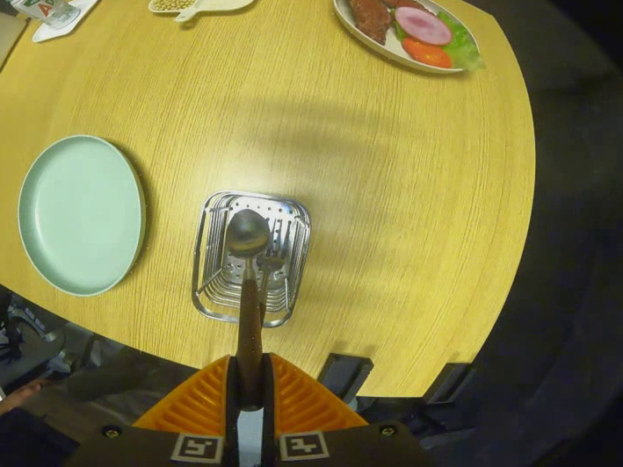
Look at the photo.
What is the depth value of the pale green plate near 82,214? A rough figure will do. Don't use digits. Ten inches.
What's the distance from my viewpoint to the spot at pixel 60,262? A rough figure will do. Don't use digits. Ten inches.
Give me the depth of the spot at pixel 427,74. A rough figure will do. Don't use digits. Eleven inches.
